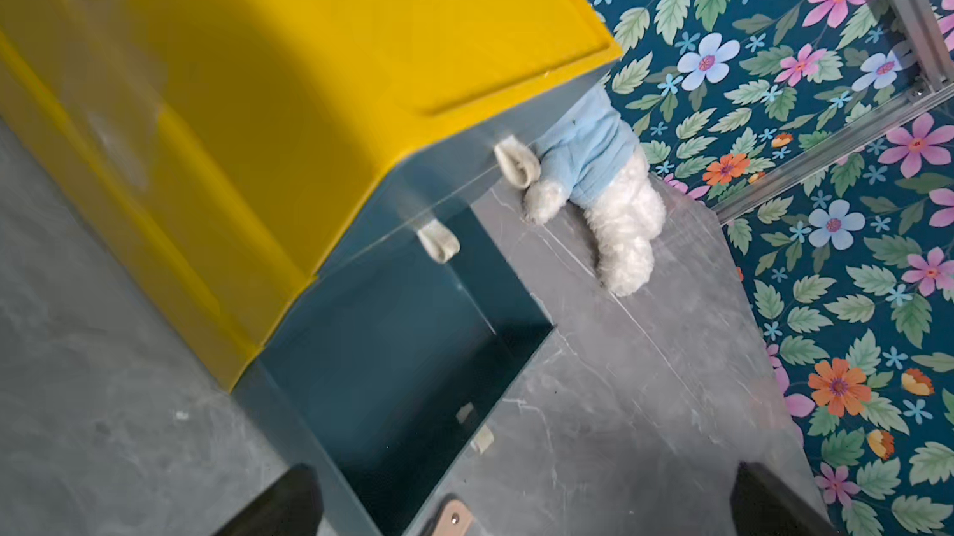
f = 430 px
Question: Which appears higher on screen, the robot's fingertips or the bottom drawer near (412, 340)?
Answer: the bottom drawer near (412, 340)

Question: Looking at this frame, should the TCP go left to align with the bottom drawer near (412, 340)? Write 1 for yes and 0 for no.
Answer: 1

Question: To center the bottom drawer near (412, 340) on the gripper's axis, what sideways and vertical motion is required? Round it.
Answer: left by 4 in / down by 5 in

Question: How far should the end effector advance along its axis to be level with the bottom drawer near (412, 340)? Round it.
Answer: 8 in

